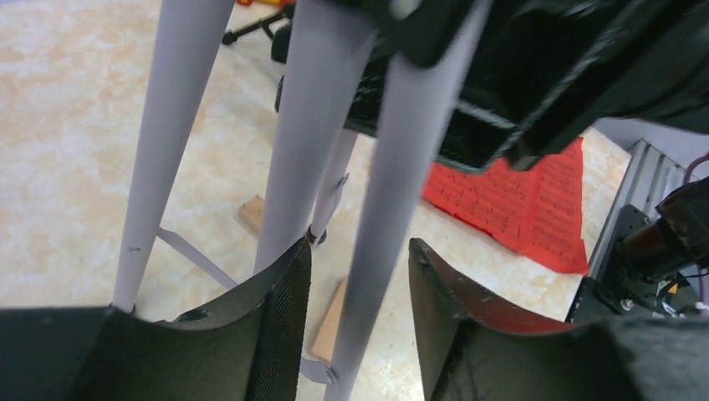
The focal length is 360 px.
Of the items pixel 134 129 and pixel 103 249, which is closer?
pixel 103 249

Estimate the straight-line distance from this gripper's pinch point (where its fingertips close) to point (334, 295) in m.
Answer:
0.204

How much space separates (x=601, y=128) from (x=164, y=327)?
0.831m

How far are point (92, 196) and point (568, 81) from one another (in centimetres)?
37.4

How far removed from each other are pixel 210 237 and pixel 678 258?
0.515 meters

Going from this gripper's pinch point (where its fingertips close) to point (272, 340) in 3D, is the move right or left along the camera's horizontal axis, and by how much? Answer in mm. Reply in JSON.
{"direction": "left", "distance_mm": 19}

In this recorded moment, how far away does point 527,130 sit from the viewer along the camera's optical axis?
0.130 m

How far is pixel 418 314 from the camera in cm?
12.4

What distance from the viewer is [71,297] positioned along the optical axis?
0.908 ft

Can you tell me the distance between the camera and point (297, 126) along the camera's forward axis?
0.343 feet

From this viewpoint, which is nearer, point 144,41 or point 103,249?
point 103,249

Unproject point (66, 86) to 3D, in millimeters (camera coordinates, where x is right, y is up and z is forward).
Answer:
(-309, 120, 376)

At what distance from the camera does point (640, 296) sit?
0.435 m

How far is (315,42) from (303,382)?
279 mm

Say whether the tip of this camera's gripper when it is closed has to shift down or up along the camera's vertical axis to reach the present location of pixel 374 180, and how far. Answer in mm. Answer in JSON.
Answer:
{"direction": "up", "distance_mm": 25}

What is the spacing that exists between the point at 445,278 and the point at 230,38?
485mm

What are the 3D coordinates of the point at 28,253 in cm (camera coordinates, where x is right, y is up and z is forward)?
(-26.4, -4.2, 28.4)

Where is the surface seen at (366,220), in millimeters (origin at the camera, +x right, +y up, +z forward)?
(2, -6, 118)

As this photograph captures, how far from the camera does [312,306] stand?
1.072 feet

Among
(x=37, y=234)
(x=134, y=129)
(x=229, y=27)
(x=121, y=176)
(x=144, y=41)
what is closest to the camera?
(x=37, y=234)

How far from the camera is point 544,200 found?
0.495 metres

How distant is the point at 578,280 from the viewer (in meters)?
0.437

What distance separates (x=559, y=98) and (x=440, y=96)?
0.175 feet

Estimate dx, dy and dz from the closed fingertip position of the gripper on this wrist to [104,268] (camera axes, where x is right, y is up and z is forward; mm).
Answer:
(-211, -37, 145)

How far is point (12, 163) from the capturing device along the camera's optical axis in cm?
31.8

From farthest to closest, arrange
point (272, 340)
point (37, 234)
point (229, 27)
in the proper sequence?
point (229, 27) → point (37, 234) → point (272, 340)

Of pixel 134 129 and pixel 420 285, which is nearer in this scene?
pixel 420 285
